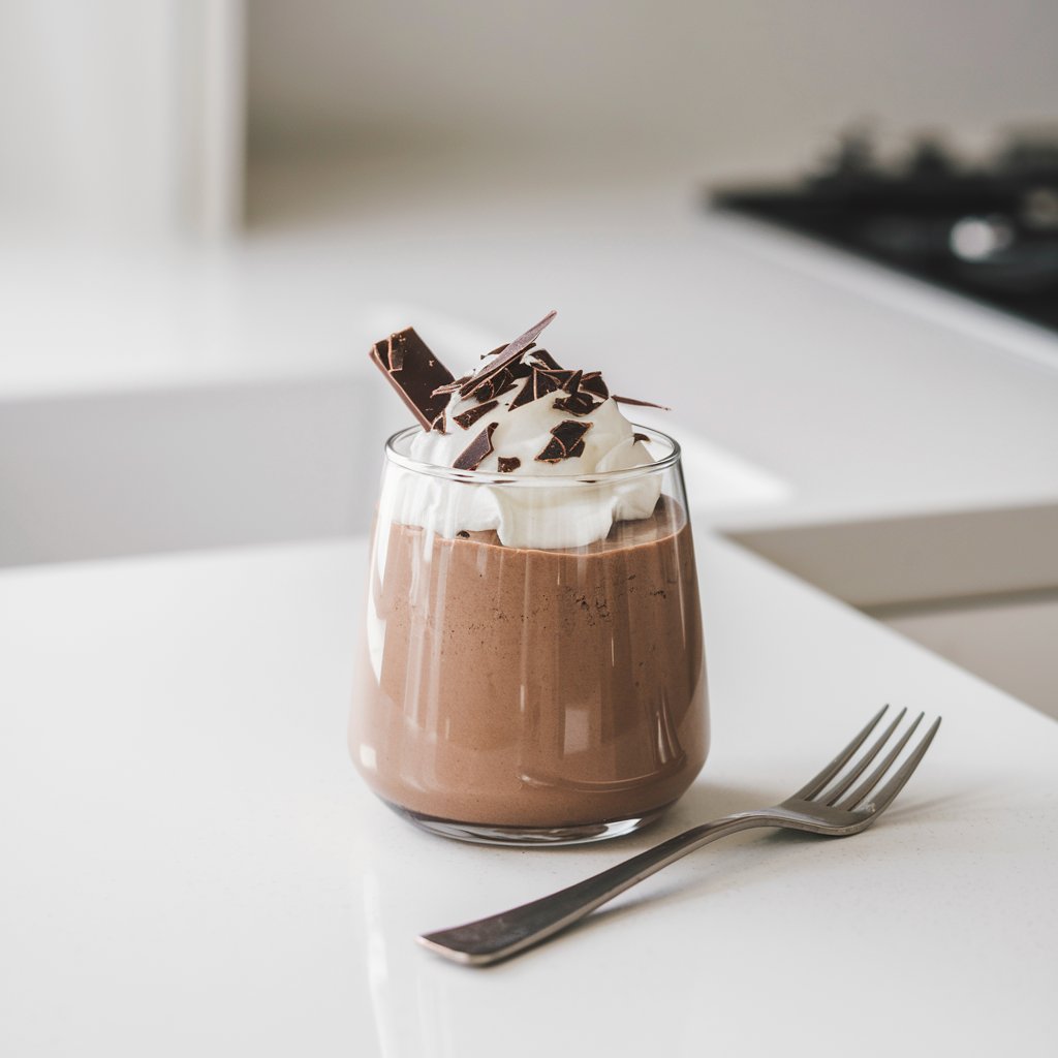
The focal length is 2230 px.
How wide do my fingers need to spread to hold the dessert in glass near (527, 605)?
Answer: 0.079 m.
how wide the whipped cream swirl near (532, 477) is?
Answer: 0.063 m.
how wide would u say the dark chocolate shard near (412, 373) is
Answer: 0.013 m.
